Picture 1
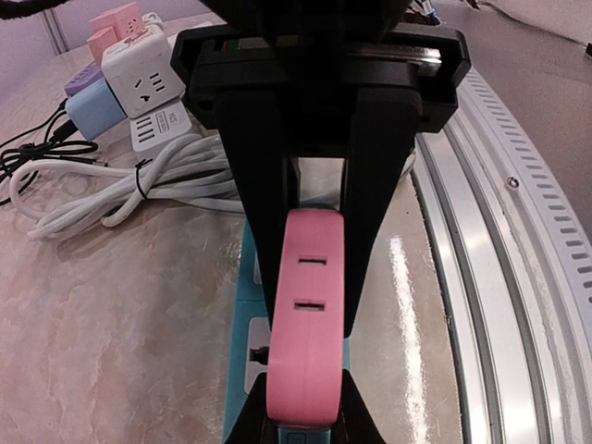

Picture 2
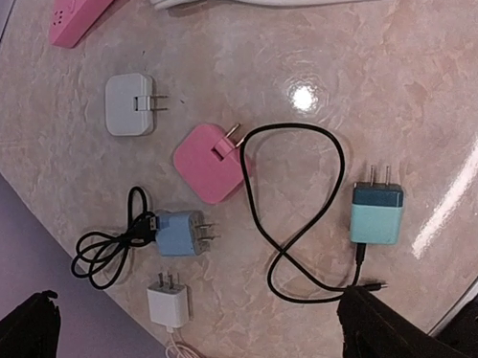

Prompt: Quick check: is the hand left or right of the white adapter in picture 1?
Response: right

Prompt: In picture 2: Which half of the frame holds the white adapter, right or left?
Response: left

